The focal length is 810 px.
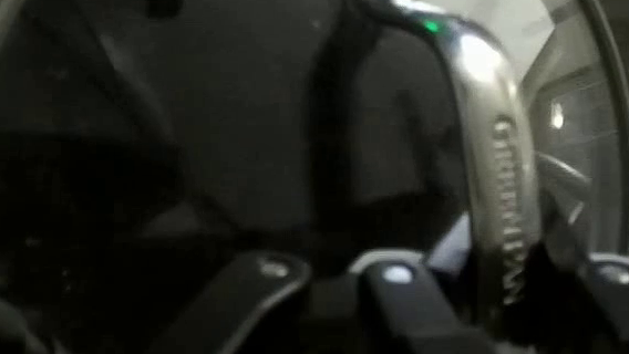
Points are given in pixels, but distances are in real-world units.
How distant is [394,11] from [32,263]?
0.084 metres

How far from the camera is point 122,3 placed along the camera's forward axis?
16.0 cm

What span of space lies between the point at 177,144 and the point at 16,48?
0.035 metres

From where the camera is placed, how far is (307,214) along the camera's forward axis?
16.9 centimetres

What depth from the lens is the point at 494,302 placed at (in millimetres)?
120

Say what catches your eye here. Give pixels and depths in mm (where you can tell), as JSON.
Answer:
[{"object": "glass", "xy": [168, 73]}, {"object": "silver bar handle", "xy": [490, 106], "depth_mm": 142}]

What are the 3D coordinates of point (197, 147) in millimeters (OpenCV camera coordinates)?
(-23, -6, 165)

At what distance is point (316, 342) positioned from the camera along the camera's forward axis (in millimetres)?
111

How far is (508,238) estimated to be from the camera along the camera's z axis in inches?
5.56

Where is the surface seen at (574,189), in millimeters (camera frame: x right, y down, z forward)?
(67, 3, 207)

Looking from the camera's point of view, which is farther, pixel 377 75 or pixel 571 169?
pixel 571 169

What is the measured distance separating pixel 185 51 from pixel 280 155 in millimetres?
29

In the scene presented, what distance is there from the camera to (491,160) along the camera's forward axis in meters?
0.142

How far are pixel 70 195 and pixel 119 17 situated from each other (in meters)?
0.036

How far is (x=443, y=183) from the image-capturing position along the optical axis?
0.173 meters

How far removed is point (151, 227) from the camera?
0.162 meters

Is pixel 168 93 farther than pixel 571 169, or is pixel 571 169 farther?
pixel 571 169

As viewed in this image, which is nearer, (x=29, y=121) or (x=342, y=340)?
(x=342, y=340)
